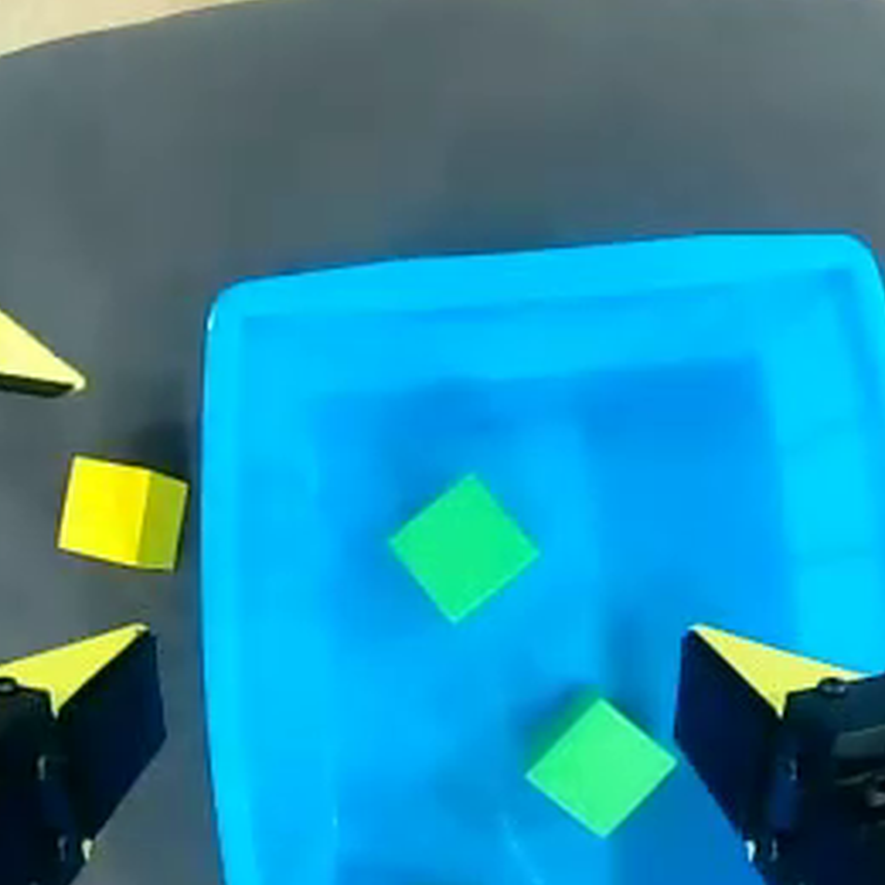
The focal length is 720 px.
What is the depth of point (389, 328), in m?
0.176
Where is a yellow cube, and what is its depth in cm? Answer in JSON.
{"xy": [124, 515], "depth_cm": 20.2}
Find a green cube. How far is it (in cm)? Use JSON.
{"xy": [464, 546], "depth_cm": 18.3}
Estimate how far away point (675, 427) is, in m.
0.218
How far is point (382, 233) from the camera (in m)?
0.251
